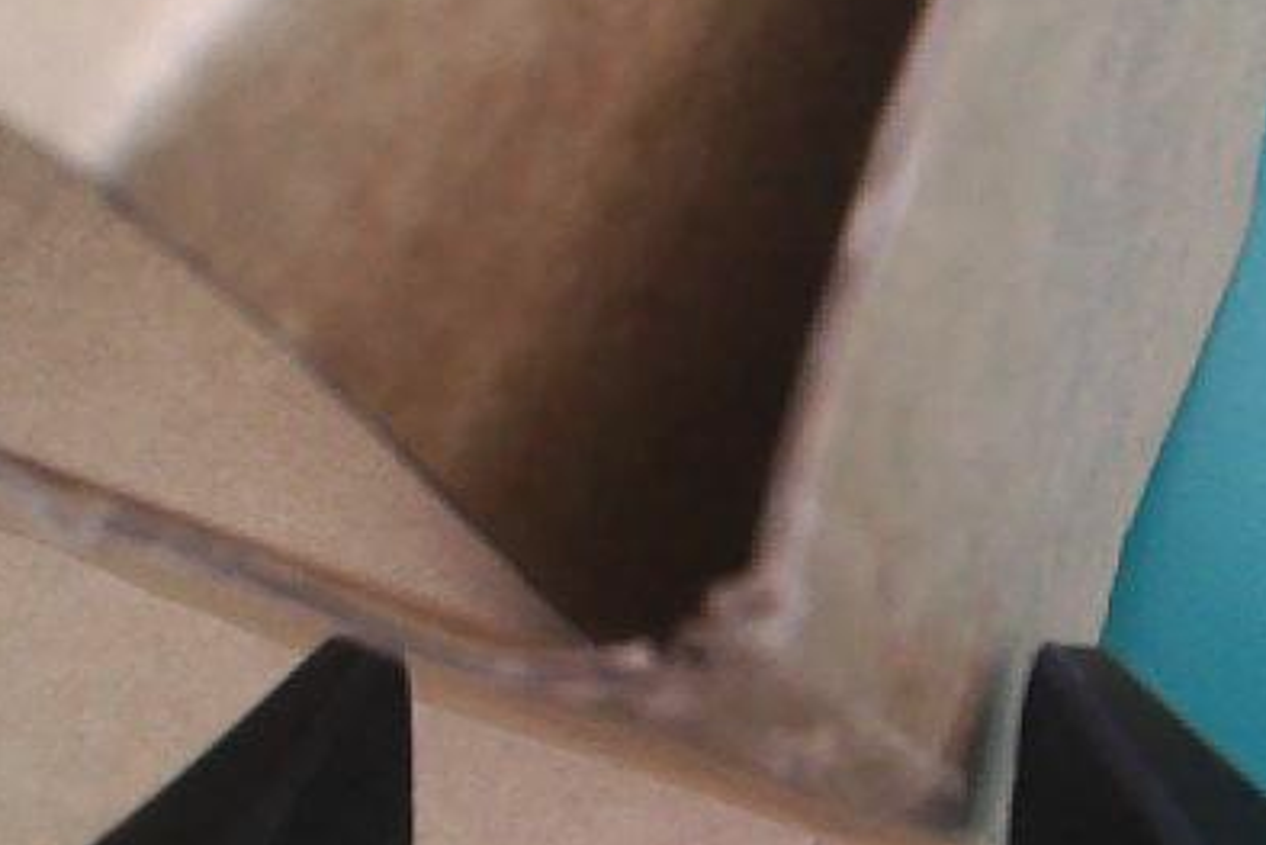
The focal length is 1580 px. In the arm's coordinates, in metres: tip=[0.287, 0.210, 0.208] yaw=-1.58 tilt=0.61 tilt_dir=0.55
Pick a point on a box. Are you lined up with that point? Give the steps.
Box: at (27, 702)
Going straight down, the gripper lands at: (987, 667)
Error right in the picture ≈ -0.187 m
Error up in the picture ≈ -0.015 m
Picture right, in the arm's axes = (cos(yaw), sin(yaw)) = (cos(-1.58), sin(-1.58)) = (-0.009, -1.000)
Picture up, in the arm's axes = (-sin(yaw), cos(yaw)) = (1.000, -0.009)
Move = error right × picture right + error up × picture up = -0.187 × (-0.009, -1.000) + (-0.015) × (1.000, -0.009) = (-0.013, 0.187) m
Goal = tip + move = (0.287, 0.210) + (-0.013, 0.187) = (0.274, 0.397) m
Length of the move = √((-0.013)² + 0.187²) = 0.187 m
Lined up (within 0.02 m)? 0.187 ≥ 0.02, so no
